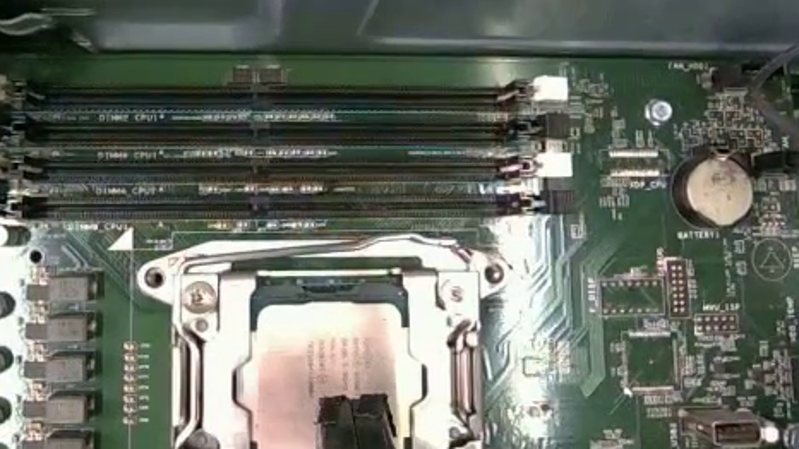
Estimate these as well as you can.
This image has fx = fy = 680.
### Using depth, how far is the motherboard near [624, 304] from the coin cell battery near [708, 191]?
approx. 4 centimeters

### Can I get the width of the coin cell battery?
approx. 2 centimeters

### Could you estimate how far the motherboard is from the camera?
approx. 20 centimeters

